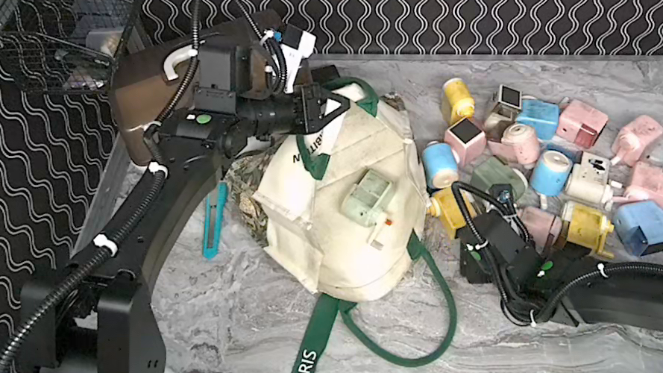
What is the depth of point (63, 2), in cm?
96.4
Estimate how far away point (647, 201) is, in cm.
95.8
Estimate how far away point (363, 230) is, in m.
0.954
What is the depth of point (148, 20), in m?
1.192
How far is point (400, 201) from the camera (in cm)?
99.4
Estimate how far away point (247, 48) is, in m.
0.663
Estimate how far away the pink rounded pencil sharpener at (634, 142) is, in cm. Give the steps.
Actual span ≈ 10.9 cm
Edge pixels: (613, 163), (656, 120)
Span in the image = sqrt((656 - 613)^2 + (163 - 120)^2) = 61 px
Focal length ≈ 560 px
Distance = focal length * actual span / span in the image = 560 * 10.9 / 61 = 100.1 cm
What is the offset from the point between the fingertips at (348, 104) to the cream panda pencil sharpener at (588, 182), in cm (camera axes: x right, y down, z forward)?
41.1, 13.3, 17.6
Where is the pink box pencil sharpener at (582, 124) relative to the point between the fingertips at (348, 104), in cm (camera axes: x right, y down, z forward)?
42.7, 3.2, 24.9
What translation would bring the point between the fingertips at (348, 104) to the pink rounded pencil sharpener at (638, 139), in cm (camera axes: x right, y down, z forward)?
50.8, 5.8, 19.4
